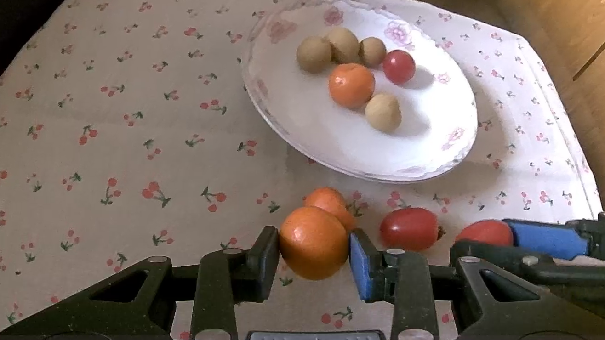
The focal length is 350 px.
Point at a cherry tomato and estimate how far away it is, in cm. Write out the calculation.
Pixel: (400, 67)
Opposite edges: (386, 54), (410, 78)
Apparent size = √((410 - 386)² + (78 - 54)²) = 34 px
True size ≈ 2.7 cm
Distance from the camera = focal length × true size / apparent size = 350 × 2.7 / 34 = 27.8 cm
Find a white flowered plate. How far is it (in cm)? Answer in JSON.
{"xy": [436, 135], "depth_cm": 25.5}
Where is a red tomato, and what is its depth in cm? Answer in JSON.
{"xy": [413, 229], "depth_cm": 19.8}
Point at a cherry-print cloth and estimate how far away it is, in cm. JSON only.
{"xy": [122, 142], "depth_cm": 20.2}
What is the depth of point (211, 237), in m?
0.189
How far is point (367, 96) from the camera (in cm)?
24.3
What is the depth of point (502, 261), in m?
0.133
